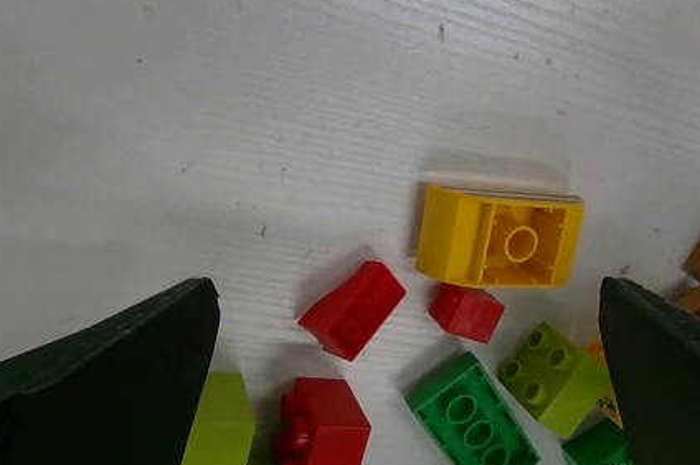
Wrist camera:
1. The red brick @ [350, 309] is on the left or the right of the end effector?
left
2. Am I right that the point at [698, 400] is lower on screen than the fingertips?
yes
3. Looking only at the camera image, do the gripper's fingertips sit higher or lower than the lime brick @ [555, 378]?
higher
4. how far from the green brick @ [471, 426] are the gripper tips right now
126 mm
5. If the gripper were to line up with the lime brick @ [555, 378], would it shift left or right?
right
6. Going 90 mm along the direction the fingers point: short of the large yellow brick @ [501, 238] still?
no
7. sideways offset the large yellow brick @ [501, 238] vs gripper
right: 31 mm
